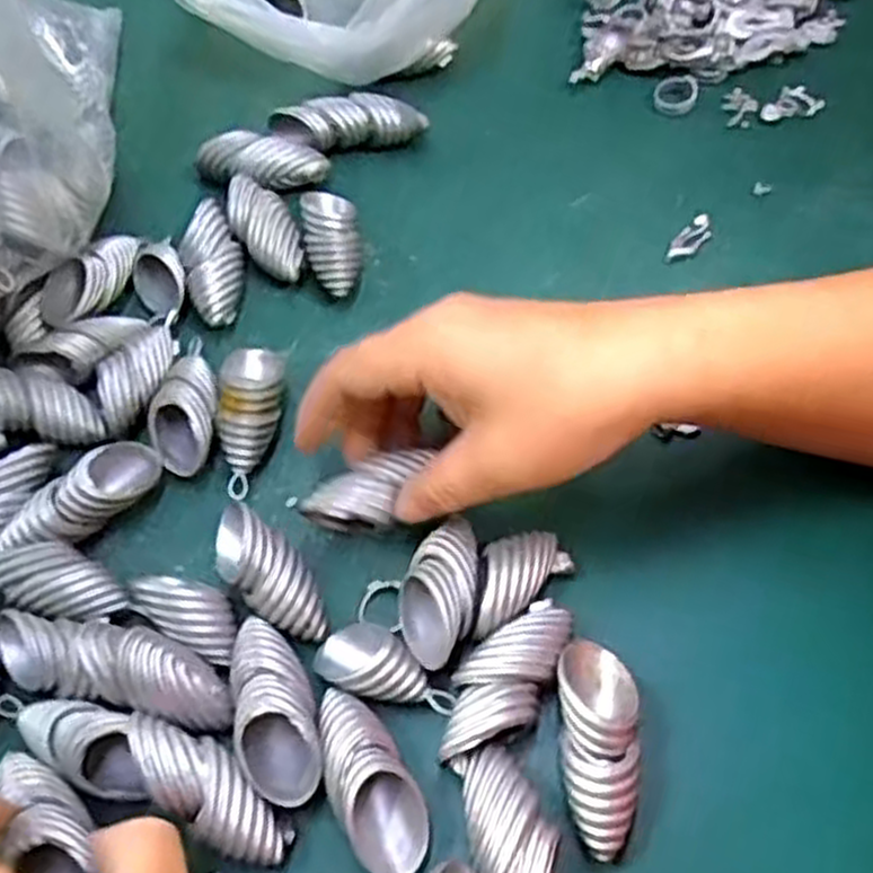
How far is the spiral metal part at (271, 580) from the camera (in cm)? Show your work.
Opposite edges: (219, 522), (326, 634)
True span ≈ 5.9 cm
Span in pixels = sqrt((326 - 219)^2 + (634 - 522)^2) = 155 px
Focal length ≈ 900 px
Distance = focal length * true span / span in pixels = 900 * 5.9 / 155 = 34.3 cm
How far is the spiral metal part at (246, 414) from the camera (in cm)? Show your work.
Opposite edges: (249, 347), (240, 501)
True span ≈ 6.4 cm
Span in pixels = sqrt((249 - 240)^2 + (501 - 347)^2) = 154 px
Distance = focal length * true span / span in pixels = 900 * 6.4 / 154 = 37.4 cm
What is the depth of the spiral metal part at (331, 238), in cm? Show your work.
Opposite edges: (323, 191), (341, 299)
True span ≈ 5.2 cm
Span in pixels = sqrt((341 - 323)^2 + (299 - 191)^2) = 109 px
Distance = focal length * true span / span in pixels = 900 * 5.2 / 109 = 42.9 cm
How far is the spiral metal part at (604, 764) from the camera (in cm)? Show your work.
Opposite edges: (594, 642), (602, 862)
True span ≈ 7.2 cm
Span in pixels = sqrt((602 - 594)^2 + (862 - 642)^2) = 220 px
Distance = focal length * true span / span in pixels = 900 * 7.2 / 220 = 29.5 cm
